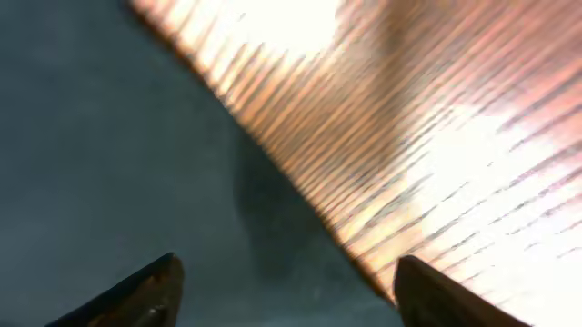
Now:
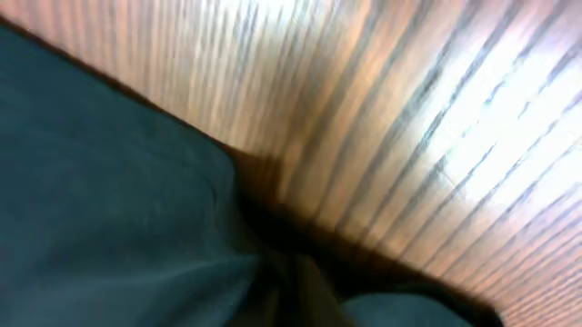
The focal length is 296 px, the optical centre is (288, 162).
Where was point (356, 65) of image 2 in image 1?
[549, 100]
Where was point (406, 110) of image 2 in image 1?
[565, 152]
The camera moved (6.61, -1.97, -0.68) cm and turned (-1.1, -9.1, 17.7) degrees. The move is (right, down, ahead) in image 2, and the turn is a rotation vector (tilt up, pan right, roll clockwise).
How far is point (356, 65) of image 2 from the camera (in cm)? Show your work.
In image 1: (549, 100)
Lens distortion: small
Without the rotation = (549, 100) rotated by (1.1, 9.1, -17.7) degrees = (608, -15)
Parallax in x = 608 - 356 = 252 px
Pixels from centre = 608 - 288 = 320 px
Depth = (focal length · move right - pixels from centre · move ahead) / parallax = (296 · 6.61 - 320 · (-0.68)) / 252 = (1956.56 - (-217.6)) / 252 = 2174.16 / 252 = 8.6 cm
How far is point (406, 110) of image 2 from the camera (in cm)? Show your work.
In image 1: (565, 152)
Lens distortion: small
Without the rotation = (565, 152) rotated by (1.1, 9.1, -17.7) degrees = (649, 36)
Parallax in x = 649 - 406 = 243 px
Pixels from centre = 649 - 288 = 361 px
Depth = (focal length · move right - pixels from centre · move ahead) / parallax = (296 · 6.61 - 361 · (-0.68)) / 243 = (1956.56 - (-245.48)) / 243 = 2202.04 / 243 = 9.1 cm
